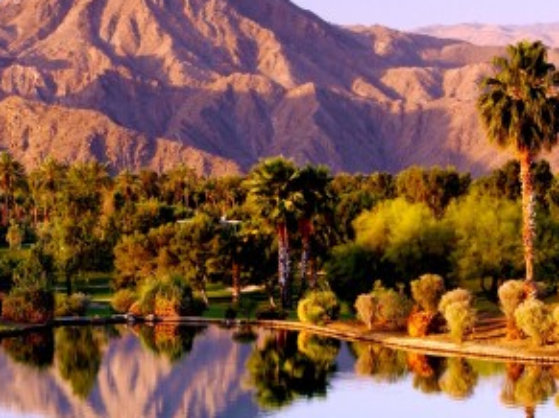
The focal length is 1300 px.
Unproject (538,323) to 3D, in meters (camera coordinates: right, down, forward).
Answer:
(13.64, 6.01, 71.08)

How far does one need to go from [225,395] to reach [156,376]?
6.57m

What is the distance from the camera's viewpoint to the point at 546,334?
7134cm

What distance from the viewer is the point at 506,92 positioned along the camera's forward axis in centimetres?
7539

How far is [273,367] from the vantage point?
67136 millimetres

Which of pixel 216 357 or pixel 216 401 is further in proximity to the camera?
pixel 216 357

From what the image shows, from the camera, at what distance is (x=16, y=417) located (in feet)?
165

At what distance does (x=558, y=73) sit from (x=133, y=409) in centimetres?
3489

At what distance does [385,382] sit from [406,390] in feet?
8.27

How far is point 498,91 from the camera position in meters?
75.6

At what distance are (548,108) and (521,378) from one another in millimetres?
18444

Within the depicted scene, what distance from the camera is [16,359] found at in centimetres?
6749

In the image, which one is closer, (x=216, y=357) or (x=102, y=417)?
(x=102, y=417)

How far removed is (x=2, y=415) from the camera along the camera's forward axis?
5028 cm

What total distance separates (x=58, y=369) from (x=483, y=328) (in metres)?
26.9

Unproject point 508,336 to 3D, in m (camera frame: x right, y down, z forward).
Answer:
(12.72, 7.12, 75.06)

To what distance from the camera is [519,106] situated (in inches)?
2945

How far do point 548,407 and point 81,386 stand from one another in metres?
20.4

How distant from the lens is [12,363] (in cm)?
6580

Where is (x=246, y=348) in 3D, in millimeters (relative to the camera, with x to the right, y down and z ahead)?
(-1921, 8043, 76034)

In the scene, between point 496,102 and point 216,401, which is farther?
point 496,102
